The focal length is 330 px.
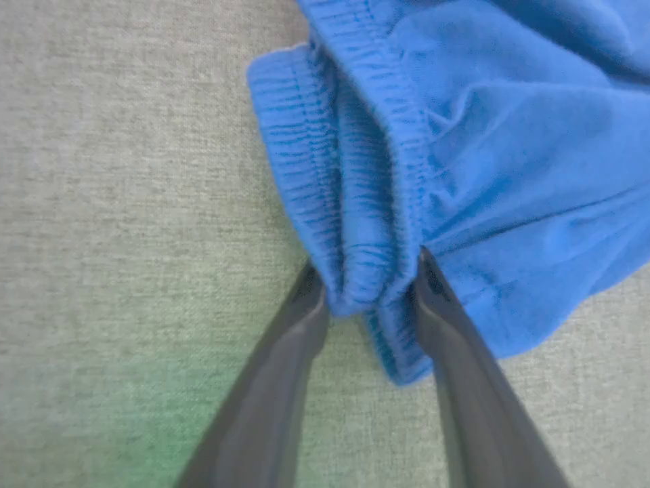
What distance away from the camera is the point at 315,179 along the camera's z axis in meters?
0.094

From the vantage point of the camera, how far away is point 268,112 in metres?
0.092

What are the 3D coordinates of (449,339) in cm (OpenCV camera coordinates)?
(2.7, 2.1, 6.9)

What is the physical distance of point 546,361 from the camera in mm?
103

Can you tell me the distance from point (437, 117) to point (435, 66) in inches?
0.70

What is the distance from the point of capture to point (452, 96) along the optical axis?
96 mm

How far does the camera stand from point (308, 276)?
0.091 m

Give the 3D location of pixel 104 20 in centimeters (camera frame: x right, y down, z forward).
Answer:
(-6.4, -6.5, 9.8)

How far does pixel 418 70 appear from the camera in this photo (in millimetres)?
97

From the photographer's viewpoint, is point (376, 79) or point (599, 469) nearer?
point (376, 79)

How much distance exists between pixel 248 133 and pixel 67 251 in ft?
0.187

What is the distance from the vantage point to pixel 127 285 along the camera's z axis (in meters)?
0.093

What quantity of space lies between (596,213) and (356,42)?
0.093 meters

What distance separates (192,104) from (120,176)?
0.028 metres

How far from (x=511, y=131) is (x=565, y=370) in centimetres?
8.2

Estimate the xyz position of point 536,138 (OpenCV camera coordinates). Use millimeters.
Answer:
(63, -32, 91)

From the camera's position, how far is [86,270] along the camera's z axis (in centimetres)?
9.2

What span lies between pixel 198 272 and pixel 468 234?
0.081m

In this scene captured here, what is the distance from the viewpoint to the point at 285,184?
0.094 meters
